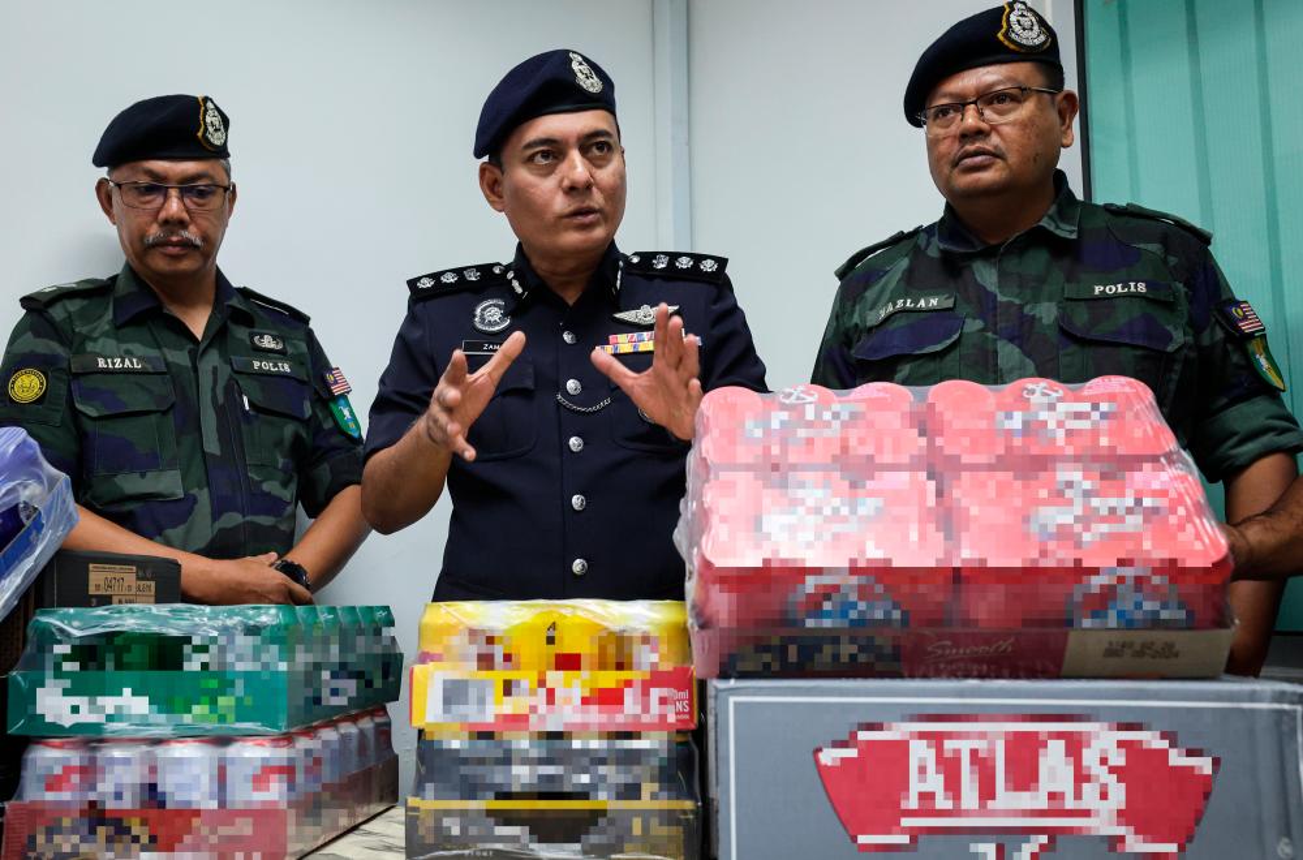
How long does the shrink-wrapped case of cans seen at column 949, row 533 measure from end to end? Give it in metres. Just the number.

0.38

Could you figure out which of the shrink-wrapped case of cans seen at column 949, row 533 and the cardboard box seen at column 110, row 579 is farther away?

cardboard box

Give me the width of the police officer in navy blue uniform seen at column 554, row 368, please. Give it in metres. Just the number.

0.39

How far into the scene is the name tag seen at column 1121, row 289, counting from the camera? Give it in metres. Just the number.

1.86

